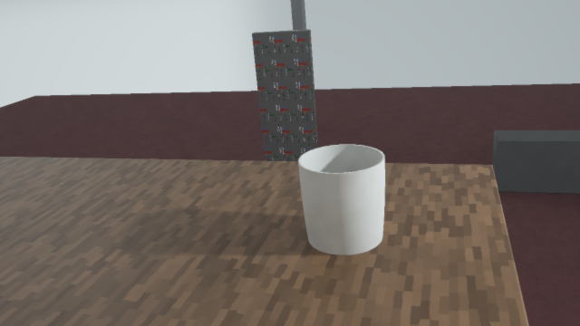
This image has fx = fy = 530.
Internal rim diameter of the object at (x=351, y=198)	8.9 centimeters
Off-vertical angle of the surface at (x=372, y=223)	4°
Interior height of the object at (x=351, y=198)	9.0 centimeters
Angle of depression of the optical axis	20°
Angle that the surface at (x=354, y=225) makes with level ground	87°
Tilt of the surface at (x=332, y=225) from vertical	3°
